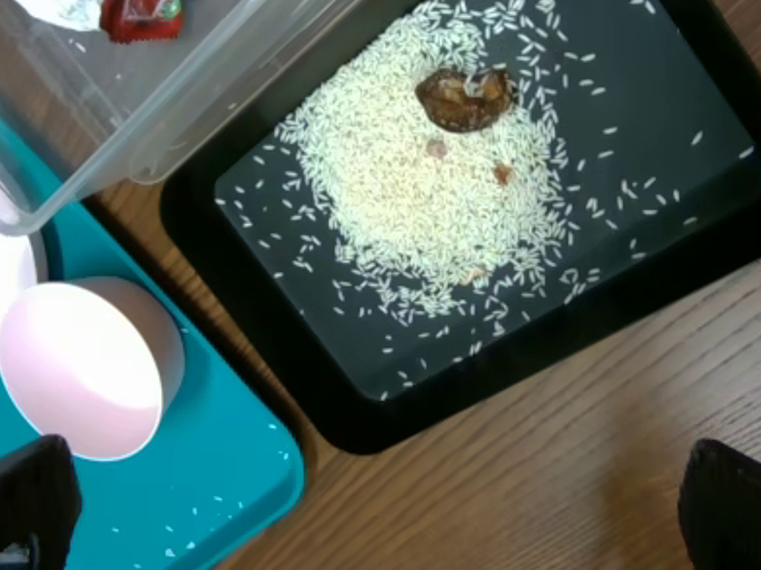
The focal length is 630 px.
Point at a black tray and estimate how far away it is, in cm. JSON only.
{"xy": [378, 376], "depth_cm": 37.7}
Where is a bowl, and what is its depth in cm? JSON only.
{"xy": [90, 343], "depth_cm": 41.3}
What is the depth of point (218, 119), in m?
0.346
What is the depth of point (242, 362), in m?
0.405
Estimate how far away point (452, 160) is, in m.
0.322
